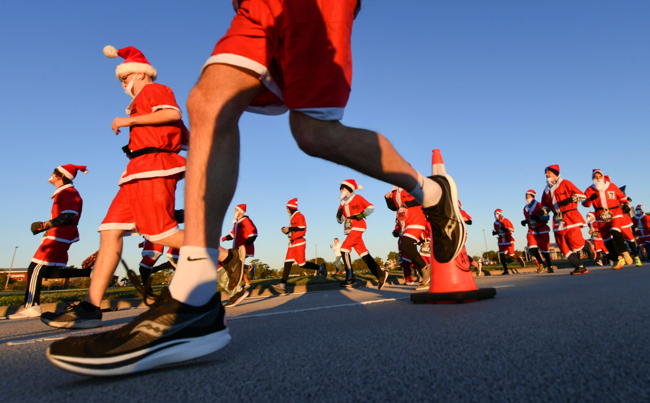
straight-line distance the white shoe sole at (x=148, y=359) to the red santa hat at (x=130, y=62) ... 1.95 meters
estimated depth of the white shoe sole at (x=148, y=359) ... 0.86 meters
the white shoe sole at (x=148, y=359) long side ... 0.34 meters
